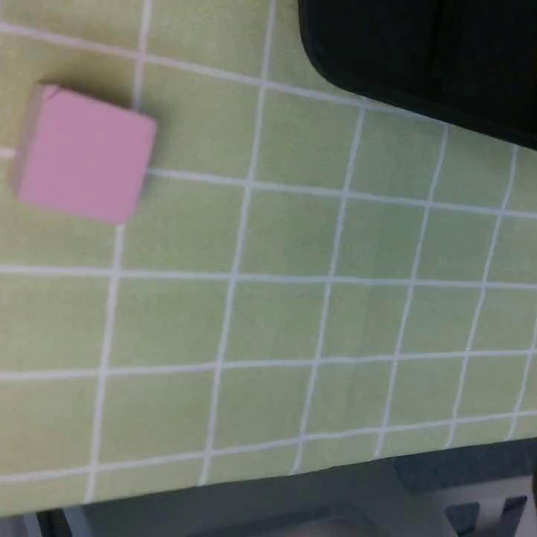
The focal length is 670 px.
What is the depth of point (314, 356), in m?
0.316
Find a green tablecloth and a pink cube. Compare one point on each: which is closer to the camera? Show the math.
Green tablecloth: at (291, 320), depth ~ 30.5 cm
Pink cube: at (86, 156), depth ~ 21.1 cm
Compare the depths: 21.1 < 30.5
Closer: pink cube
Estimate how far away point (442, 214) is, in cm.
33.3
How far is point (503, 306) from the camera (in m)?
0.371
